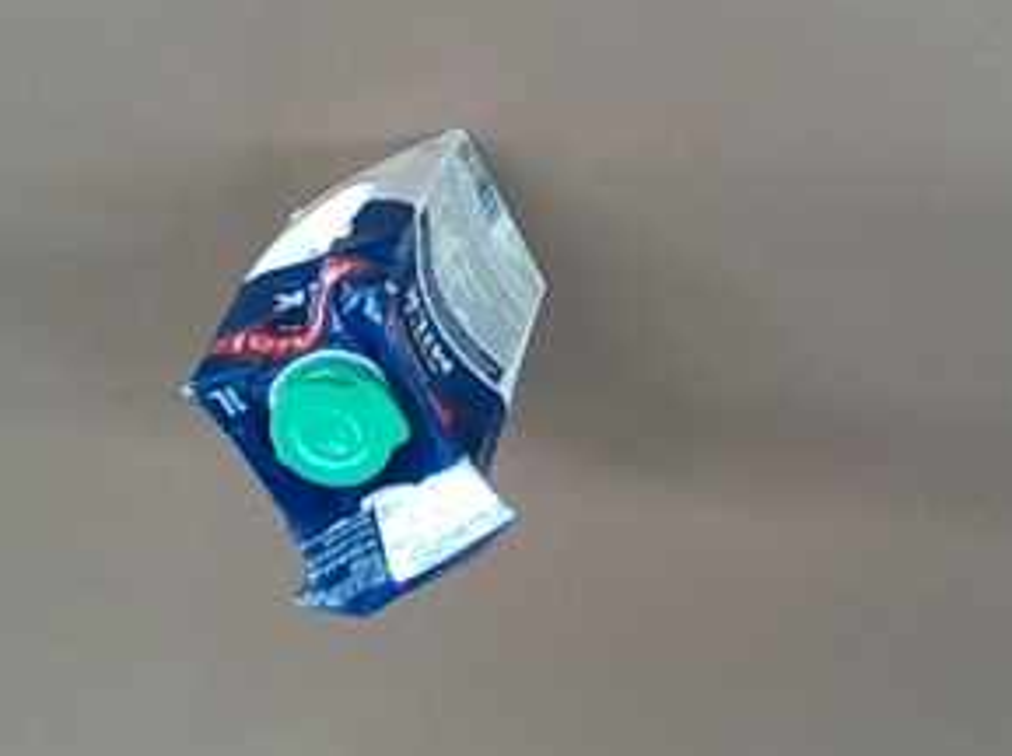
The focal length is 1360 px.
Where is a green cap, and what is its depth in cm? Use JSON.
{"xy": [341, 428], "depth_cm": 34.6}
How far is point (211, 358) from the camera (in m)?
0.365
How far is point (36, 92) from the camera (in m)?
0.491
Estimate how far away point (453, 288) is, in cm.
42.2
